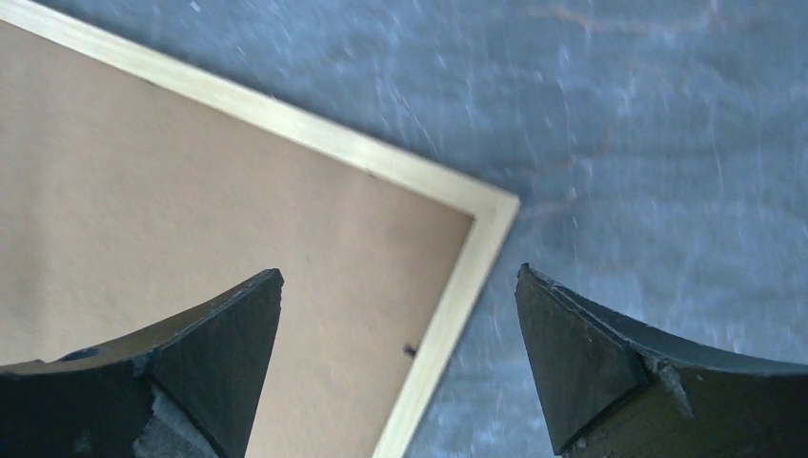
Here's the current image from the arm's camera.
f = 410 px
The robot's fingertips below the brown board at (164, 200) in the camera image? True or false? True
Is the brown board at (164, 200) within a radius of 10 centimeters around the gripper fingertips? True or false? False
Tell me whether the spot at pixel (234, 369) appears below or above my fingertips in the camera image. Below
